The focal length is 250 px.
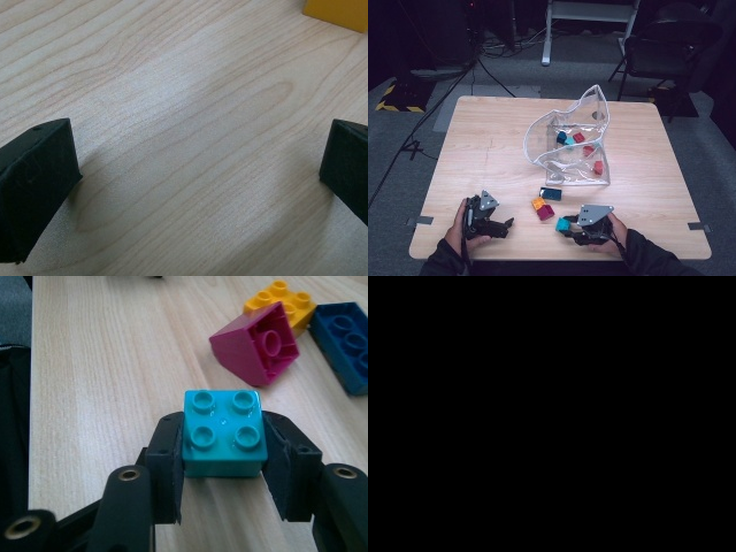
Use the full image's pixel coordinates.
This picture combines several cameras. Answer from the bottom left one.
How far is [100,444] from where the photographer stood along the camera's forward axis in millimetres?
119

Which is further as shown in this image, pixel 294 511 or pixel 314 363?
pixel 314 363

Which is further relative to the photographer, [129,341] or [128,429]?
[129,341]

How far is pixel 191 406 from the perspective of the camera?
0.090 m

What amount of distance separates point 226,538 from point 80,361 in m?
0.119

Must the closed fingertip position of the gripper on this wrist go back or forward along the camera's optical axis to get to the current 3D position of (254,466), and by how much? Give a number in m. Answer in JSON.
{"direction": "back", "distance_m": 0.029}

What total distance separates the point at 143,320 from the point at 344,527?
15.5 centimetres

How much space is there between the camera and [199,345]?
15.2cm

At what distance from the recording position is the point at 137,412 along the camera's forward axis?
0.128m

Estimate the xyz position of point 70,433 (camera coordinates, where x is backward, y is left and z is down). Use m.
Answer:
(-0.122, 0.053, 0.009)

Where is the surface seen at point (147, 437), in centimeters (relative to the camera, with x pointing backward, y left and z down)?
(-12.0, 1.7, 1.1)

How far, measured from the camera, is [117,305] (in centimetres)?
17.3

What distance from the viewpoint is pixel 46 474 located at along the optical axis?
0.367 ft

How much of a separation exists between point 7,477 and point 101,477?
10.0 centimetres

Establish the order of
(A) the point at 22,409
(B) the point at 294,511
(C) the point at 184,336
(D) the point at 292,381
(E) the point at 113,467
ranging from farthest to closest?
(A) the point at 22,409 → (C) the point at 184,336 → (D) the point at 292,381 → (E) the point at 113,467 → (B) the point at 294,511

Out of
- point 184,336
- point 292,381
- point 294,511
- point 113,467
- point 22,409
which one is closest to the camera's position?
point 294,511

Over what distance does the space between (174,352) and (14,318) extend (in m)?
1.360

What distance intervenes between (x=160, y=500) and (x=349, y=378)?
119mm

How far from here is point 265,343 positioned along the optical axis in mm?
130

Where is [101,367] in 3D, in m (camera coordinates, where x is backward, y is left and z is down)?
(-0.144, 0.046, -0.026)

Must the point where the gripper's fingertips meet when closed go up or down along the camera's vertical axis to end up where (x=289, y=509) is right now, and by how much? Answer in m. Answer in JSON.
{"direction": "down", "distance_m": 0.020}

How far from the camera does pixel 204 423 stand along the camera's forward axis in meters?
0.086

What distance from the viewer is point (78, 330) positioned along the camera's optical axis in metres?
0.160

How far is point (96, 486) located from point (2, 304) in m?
1.525

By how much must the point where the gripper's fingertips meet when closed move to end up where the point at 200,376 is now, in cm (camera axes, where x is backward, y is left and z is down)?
(-2.8, 0.8, -2.7)

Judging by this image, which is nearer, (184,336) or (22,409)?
(184,336)

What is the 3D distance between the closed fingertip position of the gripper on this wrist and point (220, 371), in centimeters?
4.3
